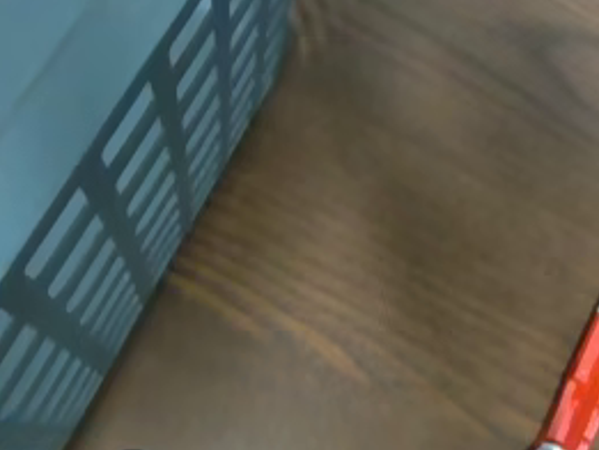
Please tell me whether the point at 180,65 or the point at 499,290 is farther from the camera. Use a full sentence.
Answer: Between the point at 499,290 and the point at 180,65, the one that lies farther from the camera is the point at 499,290.
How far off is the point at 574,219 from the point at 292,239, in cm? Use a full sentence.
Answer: distance from the point at 292,239 to the point at 574,219 is roughly 17.4 centimeters
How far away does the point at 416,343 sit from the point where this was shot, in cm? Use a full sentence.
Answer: The distance from the camera to the point at 416,343 is 41.9 centimeters.
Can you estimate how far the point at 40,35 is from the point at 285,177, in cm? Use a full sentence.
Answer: A string stretched from the point at 285,177 to the point at 40,35 would measure 15.6 centimeters.
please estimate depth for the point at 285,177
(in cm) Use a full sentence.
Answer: The point at 285,177 is at a depth of 45.2 centimeters.
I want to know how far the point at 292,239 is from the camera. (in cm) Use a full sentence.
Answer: The point at 292,239 is at a depth of 43.9 centimeters.
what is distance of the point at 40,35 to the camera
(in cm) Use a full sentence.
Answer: Measured from the camera, the point at 40,35 is 45.5 centimeters away.
